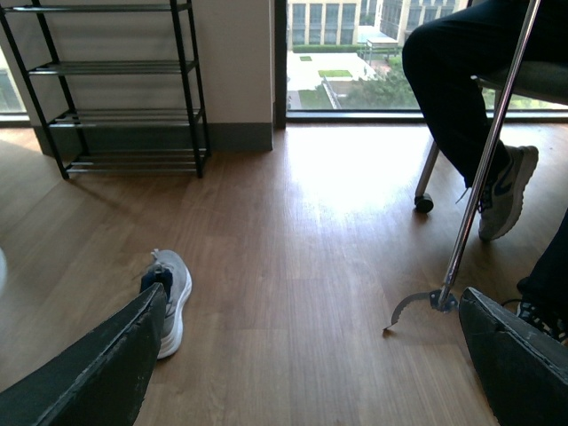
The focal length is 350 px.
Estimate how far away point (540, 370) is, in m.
0.071
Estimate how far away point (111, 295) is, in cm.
79.1
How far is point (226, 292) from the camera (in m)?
0.805
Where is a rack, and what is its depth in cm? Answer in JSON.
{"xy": [90, 164], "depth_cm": 133.6}
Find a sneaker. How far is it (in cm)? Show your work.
Position in the image: (501, 197)
Endpoints: (489, 240), (519, 147)
Span in the image = √((519 − 489)² + (240 − 147)²) = 98 px
True span ≈ 25.5 cm
Depth = focal length × true span / span in the image = 350 × 25.5 / 98 = 91.1 cm
